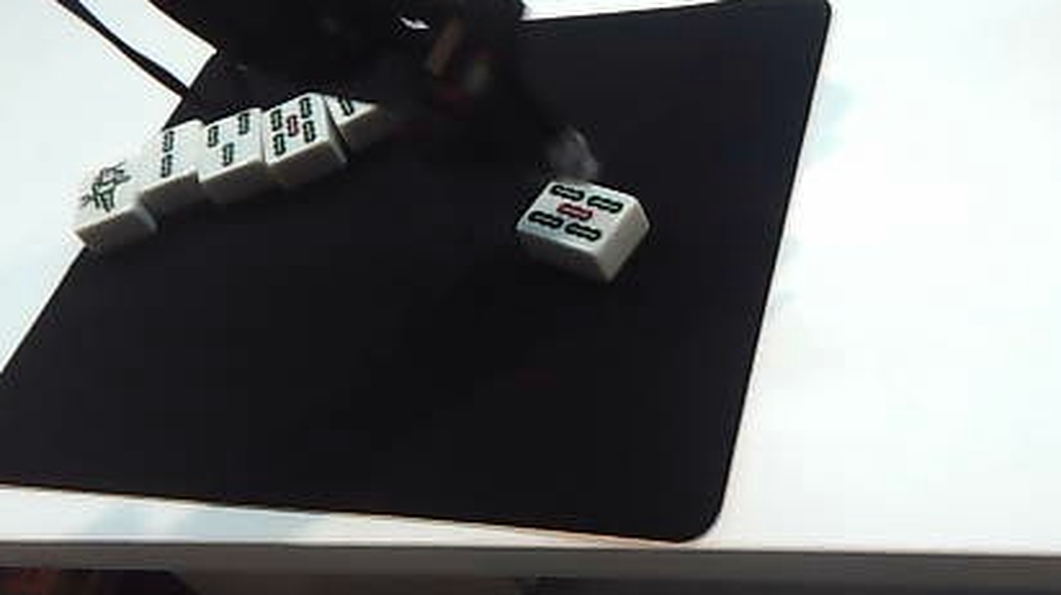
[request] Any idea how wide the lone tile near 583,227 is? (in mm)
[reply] 50
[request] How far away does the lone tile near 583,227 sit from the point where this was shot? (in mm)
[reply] 473
